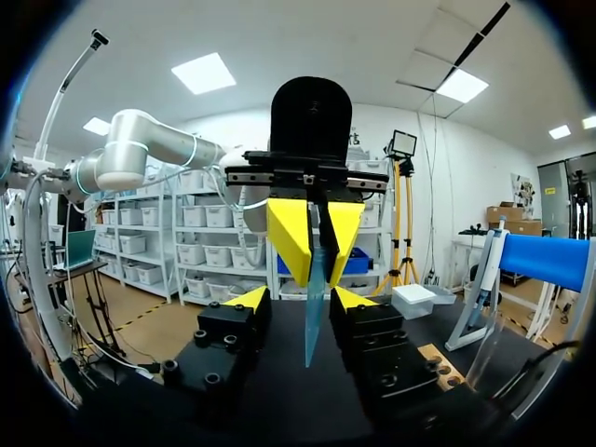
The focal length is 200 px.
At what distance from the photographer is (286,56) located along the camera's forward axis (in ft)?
4.793

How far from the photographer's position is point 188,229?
189.8 cm

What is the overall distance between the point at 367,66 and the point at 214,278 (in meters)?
2.923

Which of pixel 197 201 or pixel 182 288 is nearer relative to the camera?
pixel 182 288

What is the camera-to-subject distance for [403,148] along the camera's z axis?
60.67 inches

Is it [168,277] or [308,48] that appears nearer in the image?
[308,48]

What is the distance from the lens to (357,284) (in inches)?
84.62

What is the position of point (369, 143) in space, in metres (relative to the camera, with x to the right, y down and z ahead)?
(0.867, -0.947, 2.302)

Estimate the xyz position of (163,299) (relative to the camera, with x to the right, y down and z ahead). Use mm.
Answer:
(-1814, 1074, 1935)

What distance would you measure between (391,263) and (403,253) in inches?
26.19

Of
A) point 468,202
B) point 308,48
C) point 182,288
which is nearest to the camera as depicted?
point 308,48

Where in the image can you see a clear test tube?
(484, 354)

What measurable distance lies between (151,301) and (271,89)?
3.104 metres

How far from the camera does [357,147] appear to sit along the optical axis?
2.305 metres

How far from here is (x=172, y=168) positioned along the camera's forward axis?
2009 millimetres

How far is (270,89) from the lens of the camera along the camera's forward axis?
204.9 cm

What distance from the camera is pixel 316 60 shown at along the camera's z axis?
1.518 metres

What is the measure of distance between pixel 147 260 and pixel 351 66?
3368mm
